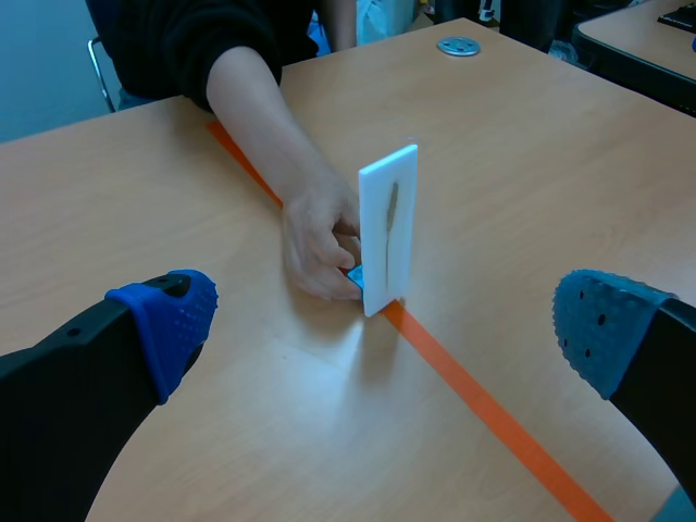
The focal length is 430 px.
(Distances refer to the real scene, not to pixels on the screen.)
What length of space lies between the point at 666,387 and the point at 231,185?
0.451 m

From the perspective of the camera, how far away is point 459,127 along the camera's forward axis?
563 mm

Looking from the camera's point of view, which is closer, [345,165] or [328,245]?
[328,245]

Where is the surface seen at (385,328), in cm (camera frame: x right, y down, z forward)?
(2.8, 4.9, 36.0)

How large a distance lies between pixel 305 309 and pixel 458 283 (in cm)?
14.2

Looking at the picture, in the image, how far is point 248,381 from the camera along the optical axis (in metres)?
0.326

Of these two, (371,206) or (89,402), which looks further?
(371,206)

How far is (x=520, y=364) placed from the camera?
342mm

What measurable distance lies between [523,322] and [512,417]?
88mm

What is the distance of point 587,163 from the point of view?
0.524 meters

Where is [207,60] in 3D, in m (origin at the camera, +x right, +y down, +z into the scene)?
(-0.154, -0.224, 0.452)

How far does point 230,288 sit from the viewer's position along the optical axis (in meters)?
0.381

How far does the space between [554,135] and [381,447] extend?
47.2cm

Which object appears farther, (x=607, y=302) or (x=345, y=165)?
(x=345, y=165)

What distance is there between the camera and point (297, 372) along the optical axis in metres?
0.332

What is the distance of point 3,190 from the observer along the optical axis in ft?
1.488

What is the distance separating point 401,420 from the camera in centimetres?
31.1

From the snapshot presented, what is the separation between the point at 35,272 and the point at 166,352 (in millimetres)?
384

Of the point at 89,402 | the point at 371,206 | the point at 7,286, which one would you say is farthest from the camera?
the point at 7,286

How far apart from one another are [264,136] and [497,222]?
25.3 centimetres

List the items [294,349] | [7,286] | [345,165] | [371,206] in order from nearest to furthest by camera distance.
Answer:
[371,206] < [294,349] < [7,286] < [345,165]

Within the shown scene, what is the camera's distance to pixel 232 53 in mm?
447

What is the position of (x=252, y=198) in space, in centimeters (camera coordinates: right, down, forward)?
(-10.6, -7.7, 45.9)
